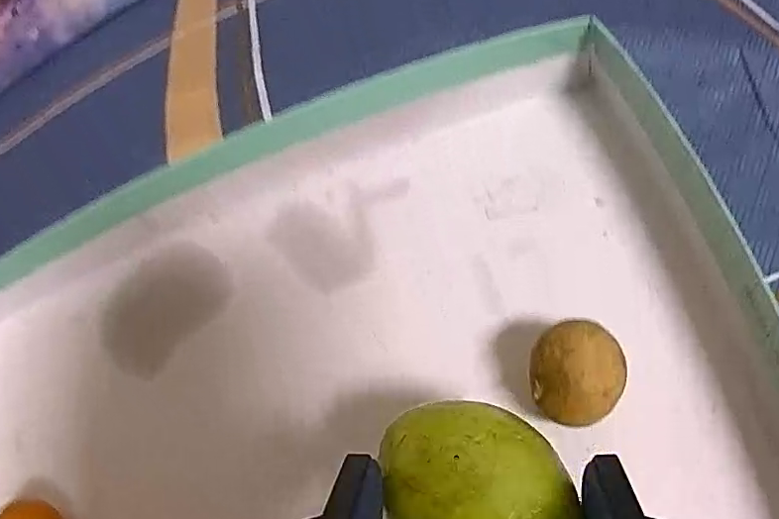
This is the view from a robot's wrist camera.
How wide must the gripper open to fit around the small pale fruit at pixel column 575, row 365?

2.4 centimeters.

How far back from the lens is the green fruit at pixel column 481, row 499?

10.8 centimeters.

